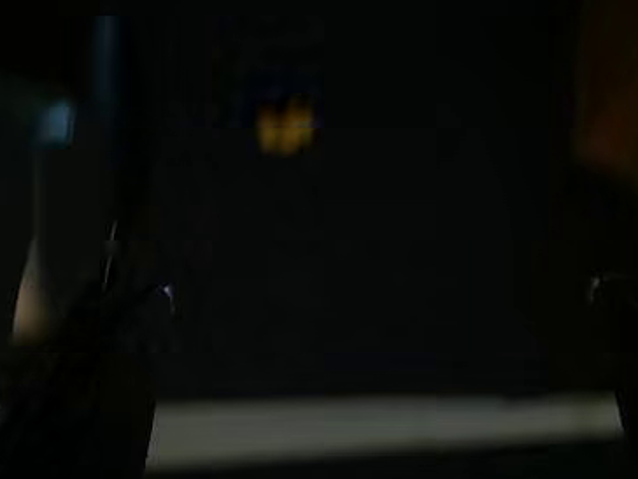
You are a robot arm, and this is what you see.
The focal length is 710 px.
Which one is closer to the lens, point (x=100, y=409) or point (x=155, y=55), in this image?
point (x=100, y=409)

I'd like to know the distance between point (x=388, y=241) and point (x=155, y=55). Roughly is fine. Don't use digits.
twenty-six centimetres

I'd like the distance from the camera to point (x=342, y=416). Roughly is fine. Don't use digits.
sixty-nine centimetres

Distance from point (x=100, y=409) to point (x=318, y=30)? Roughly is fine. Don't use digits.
fifty-six centimetres

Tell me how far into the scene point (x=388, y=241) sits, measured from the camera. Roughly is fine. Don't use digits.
sixty-four centimetres

